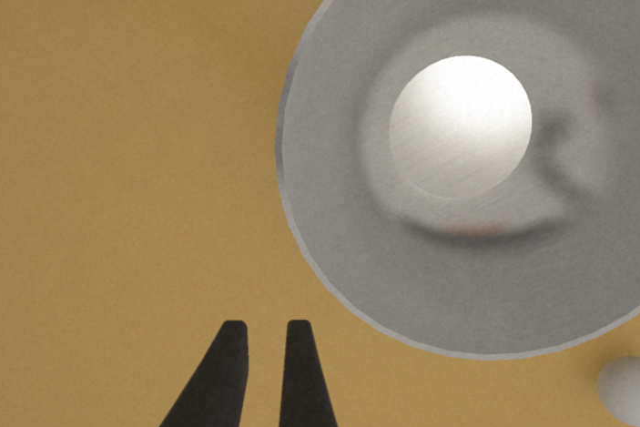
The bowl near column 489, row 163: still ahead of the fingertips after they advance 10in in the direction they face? nope
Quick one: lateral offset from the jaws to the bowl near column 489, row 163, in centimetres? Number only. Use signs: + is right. 11.1
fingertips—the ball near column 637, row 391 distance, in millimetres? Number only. 265
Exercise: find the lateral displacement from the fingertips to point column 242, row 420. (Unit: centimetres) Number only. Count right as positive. -3.3
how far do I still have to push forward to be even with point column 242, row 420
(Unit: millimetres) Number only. 181
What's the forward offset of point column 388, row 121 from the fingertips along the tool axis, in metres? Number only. 0.176
